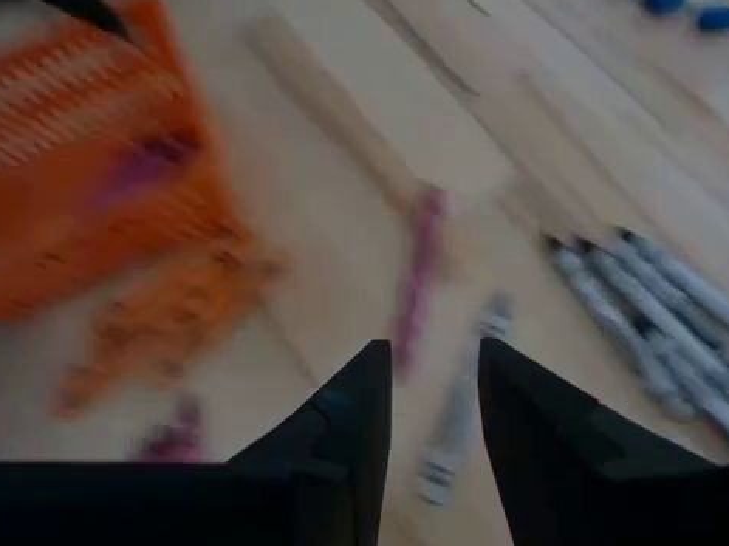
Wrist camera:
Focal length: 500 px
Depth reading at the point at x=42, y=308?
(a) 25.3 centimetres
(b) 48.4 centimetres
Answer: a
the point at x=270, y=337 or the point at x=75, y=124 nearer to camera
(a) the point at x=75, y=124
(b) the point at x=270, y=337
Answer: b
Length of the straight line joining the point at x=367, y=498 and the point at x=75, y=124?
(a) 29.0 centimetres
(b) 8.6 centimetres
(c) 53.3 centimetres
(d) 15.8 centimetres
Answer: a
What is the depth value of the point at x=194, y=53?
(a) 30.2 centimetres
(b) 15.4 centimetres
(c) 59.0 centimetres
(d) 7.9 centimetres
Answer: a
